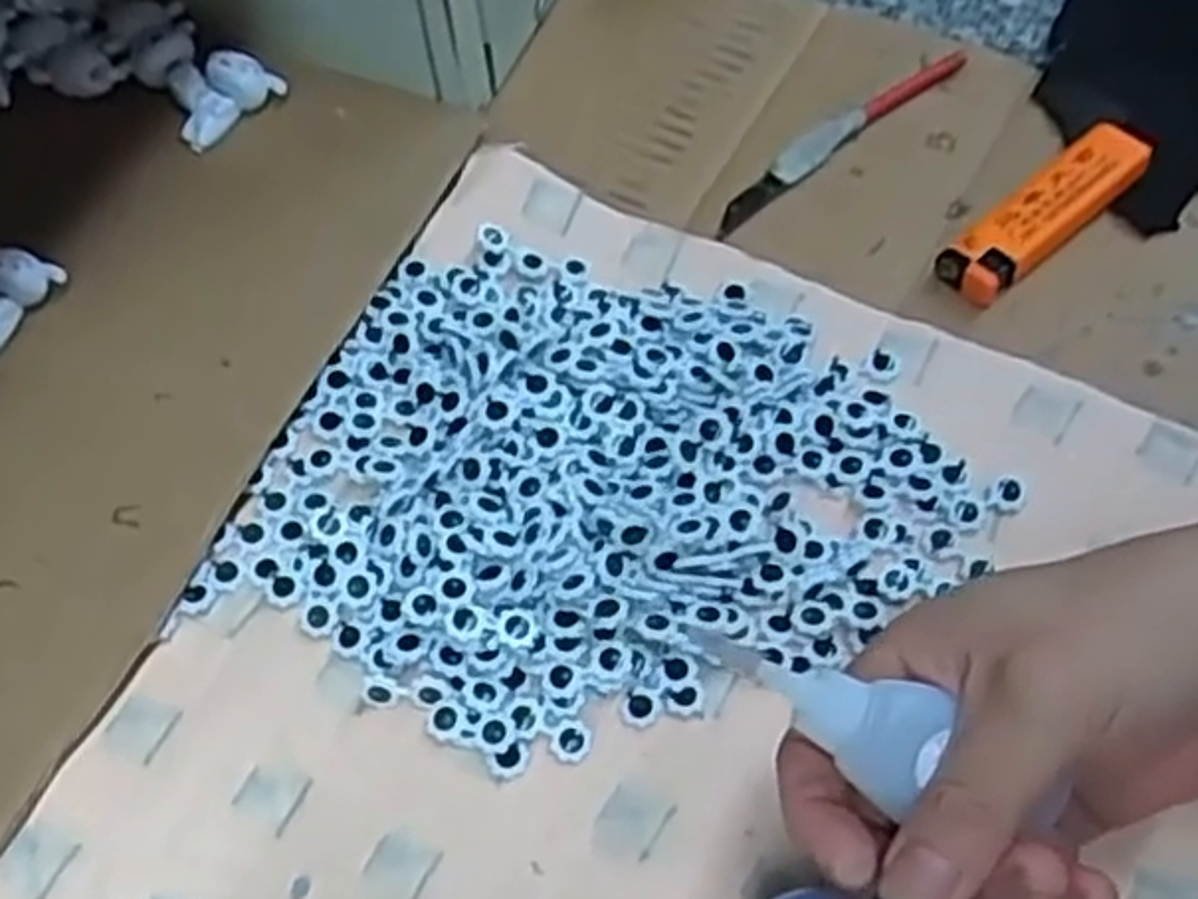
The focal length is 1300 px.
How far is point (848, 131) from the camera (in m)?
0.46
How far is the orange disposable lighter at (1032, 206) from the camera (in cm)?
43.5
